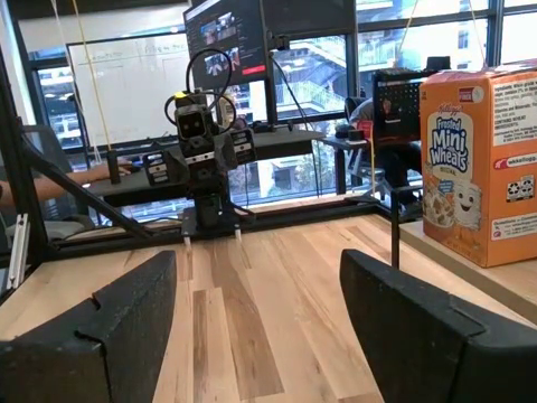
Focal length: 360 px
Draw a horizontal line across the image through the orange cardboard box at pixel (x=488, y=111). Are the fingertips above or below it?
below
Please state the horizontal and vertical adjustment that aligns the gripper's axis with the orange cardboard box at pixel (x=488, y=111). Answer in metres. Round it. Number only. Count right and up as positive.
0.14, 0.03
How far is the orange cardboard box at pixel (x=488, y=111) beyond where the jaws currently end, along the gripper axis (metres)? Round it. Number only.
0.12
